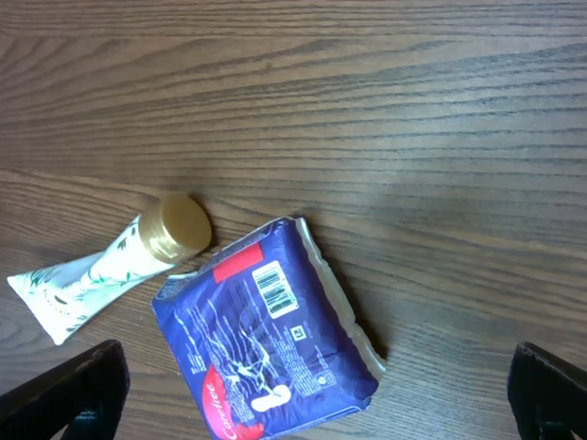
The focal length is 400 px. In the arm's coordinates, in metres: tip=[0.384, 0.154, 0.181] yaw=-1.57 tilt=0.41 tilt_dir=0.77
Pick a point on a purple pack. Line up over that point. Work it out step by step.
Purple pack: pixel (283, 366)
Going straight down, the gripper lands at: (396, 233)
Gap right in the image ≈ -0.062 m
Gap up in the image ≈ -0.079 m
Image right, in the arm's axes = (cos(yaw), sin(yaw)) = (cos(-1.57), sin(-1.57)) = (0.001, -1.000)
Image up, in the arm's axes = (-sin(yaw), cos(yaw)) = (1.000, 0.001)
Move = gap right × image right + gap up × image up = -0.062 × (0.001, -1.000) + (-0.079) × (1.000, 0.001) = (-0.079, 0.062) m
New position = tip + move = (0.384, 0.154) + (-0.079, 0.062) = (0.305, 0.216) m
Distance to move = √((-0.079)² + 0.062²) = 0.100 m
Lined up to begin with (within 0.02 m)? 0.100 ≥ 0.02, so no
